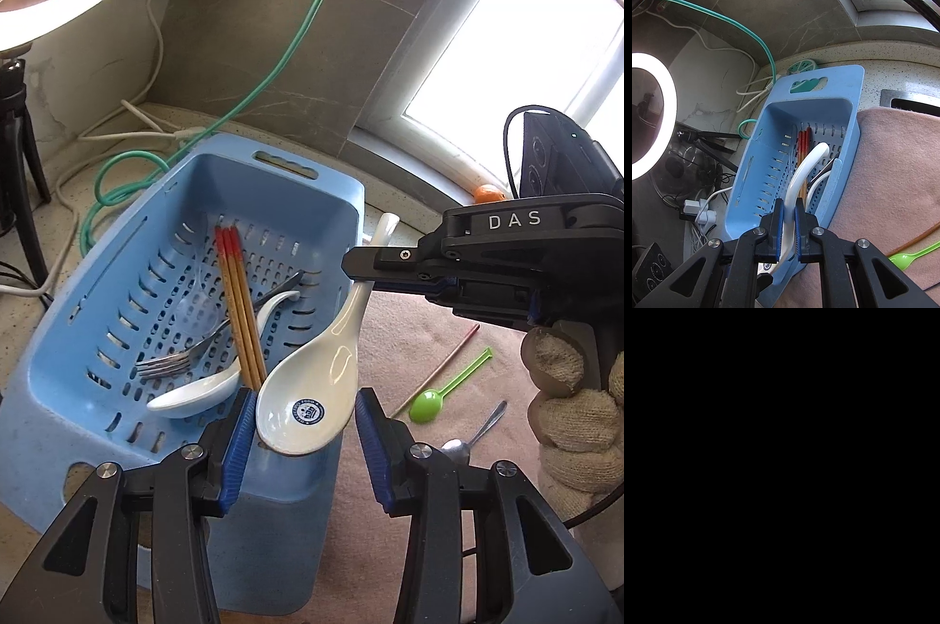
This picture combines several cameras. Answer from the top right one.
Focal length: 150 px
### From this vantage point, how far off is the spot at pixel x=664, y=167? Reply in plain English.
The range from the camera to the spot at pixel x=664, y=167 is 412 millimeters.

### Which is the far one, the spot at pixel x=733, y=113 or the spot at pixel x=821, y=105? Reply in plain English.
Out of the spot at pixel x=733, y=113 and the spot at pixel x=821, y=105, the one further from the camera is the spot at pixel x=733, y=113.

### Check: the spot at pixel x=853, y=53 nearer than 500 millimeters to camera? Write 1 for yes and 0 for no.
1

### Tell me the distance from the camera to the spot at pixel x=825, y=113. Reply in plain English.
The spot at pixel x=825, y=113 appears at a camera distance of 215 millimeters.

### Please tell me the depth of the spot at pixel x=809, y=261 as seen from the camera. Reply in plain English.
The depth of the spot at pixel x=809, y=261 is 62 millimeters.

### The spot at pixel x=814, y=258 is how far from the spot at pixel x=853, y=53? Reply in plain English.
Straight-line distance, the spot at pixel x=853, y=53 to the spot at pixel x=814, y=258: 370 millimeters.

